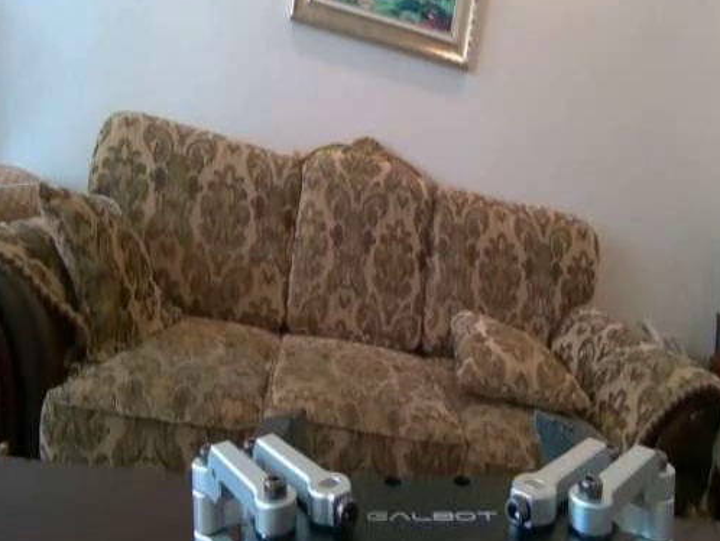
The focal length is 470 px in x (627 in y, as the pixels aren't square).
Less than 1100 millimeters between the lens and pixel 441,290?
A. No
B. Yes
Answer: A. No
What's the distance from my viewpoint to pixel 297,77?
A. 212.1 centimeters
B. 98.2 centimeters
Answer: A. 212.1 centimeters
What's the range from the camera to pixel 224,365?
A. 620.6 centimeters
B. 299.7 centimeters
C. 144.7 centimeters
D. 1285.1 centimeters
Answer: C. 144.7 centimeters
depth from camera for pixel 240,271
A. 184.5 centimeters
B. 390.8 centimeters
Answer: A. 184.5 centimeters
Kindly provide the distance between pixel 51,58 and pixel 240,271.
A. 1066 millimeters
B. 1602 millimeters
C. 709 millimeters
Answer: A. 1066 millimeters
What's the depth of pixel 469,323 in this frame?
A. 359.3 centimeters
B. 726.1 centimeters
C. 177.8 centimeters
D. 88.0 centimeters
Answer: C. 177.8 centimeters
